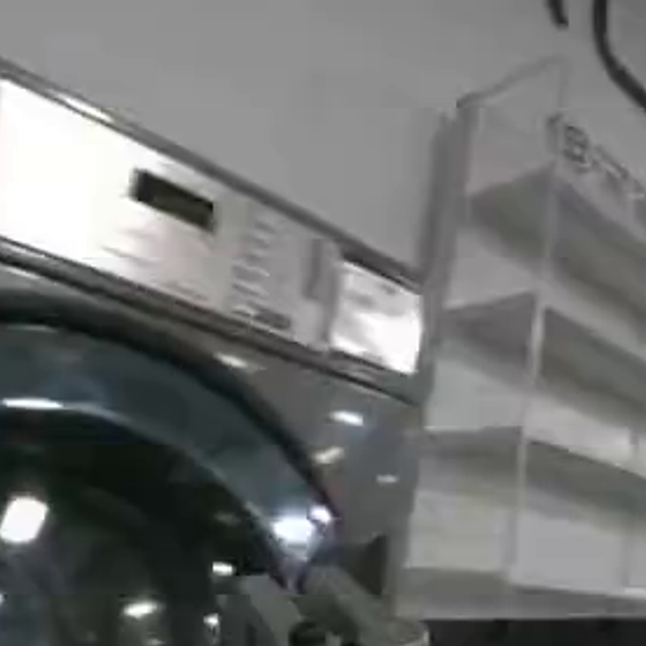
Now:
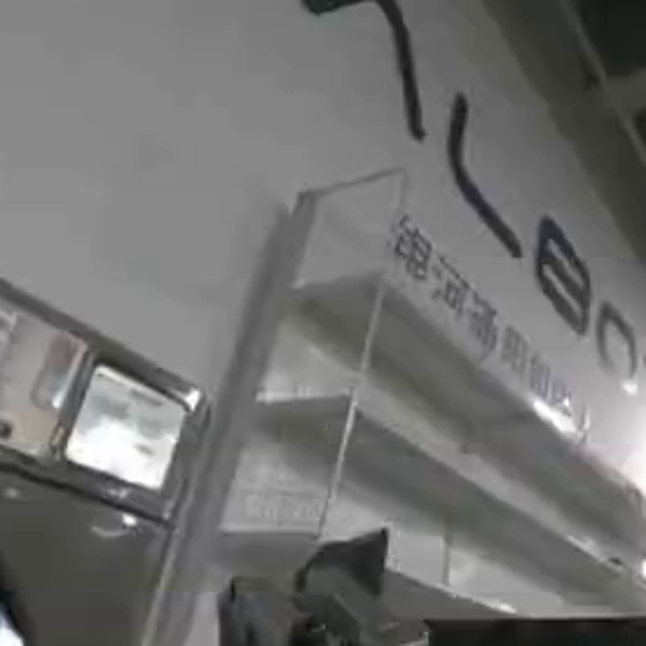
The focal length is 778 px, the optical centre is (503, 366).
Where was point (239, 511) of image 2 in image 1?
[440, 414]
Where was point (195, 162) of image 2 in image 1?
[357, 85]
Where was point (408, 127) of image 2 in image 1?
[551, 17]
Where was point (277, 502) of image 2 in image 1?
[474, 402]
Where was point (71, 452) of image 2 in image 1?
[338, 342]
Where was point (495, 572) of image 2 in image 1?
out of view
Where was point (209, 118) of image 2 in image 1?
[363, 38]
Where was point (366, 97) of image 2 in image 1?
out of view
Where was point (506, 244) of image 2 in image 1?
out of view
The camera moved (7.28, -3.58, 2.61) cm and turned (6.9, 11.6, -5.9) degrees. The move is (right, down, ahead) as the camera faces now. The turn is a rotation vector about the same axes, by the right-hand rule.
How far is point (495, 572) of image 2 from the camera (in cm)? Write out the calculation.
Same point in image 1: out of view, so can't triangulate
Estimated depth ≈ 348.9 cm
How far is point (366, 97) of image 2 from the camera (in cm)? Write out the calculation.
Same point in image 1: out of view, so can't triangulate
Estimated depth ≈ 312.4 cm
